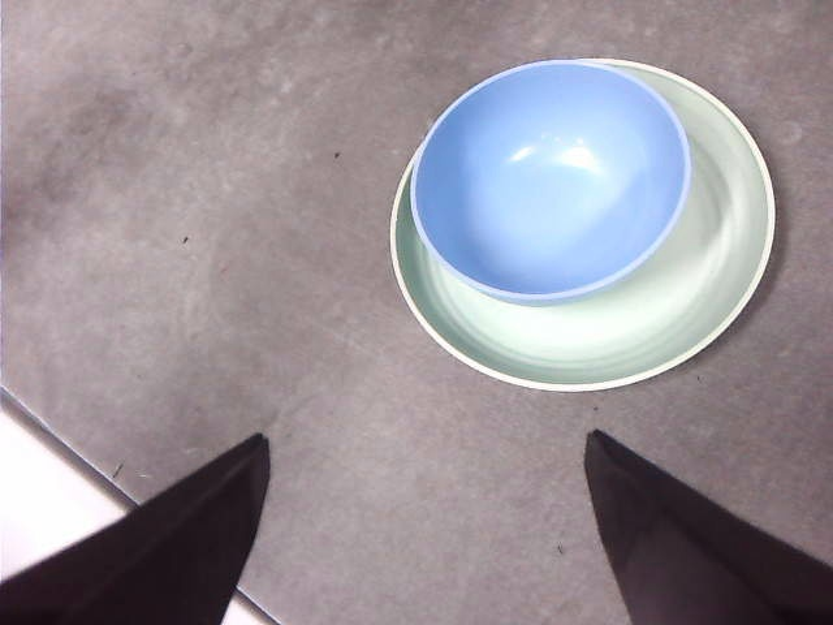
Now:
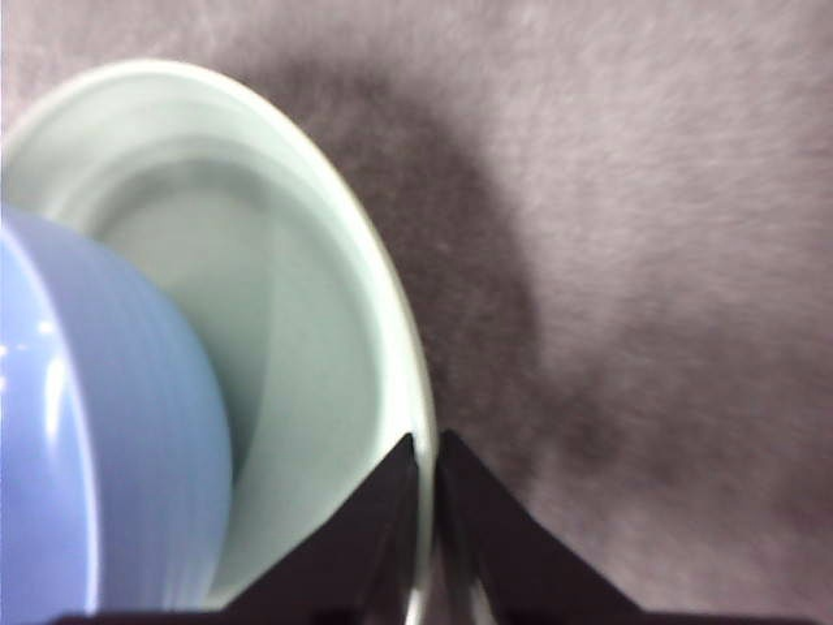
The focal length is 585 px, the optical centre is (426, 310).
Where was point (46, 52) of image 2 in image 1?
out of view
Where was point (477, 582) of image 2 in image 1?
on the gripper
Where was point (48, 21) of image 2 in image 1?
out of view
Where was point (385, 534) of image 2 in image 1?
on the gripper
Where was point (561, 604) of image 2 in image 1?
on the gripper
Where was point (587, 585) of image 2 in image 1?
on the gripper
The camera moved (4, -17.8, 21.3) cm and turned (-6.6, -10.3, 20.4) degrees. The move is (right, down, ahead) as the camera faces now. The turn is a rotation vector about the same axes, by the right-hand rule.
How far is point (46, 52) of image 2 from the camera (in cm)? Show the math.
Same point in image 1: out of view, so can't triangulate
Depth by eye: about 26.3 cm
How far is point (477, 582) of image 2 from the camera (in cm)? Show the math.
Same point in image 1: it moves with the camera, so can't triangulate
Depth by eye: about 8.1 cm
